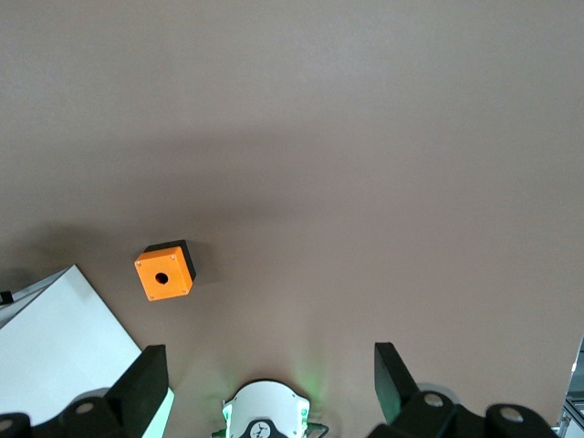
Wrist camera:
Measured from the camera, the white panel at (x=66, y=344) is 0.547 m away.
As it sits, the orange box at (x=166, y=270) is 0.063 m tall.
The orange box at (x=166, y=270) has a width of 0.088 m.
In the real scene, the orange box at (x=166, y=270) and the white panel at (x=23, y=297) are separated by 0.251 m, point to point.
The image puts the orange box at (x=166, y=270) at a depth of 0.589 m.
